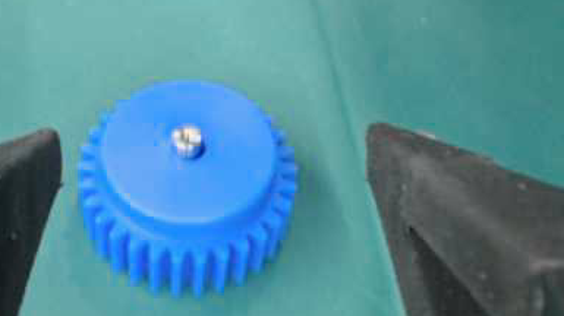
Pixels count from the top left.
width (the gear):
9.0 centimeters
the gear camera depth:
38.2 centimeters
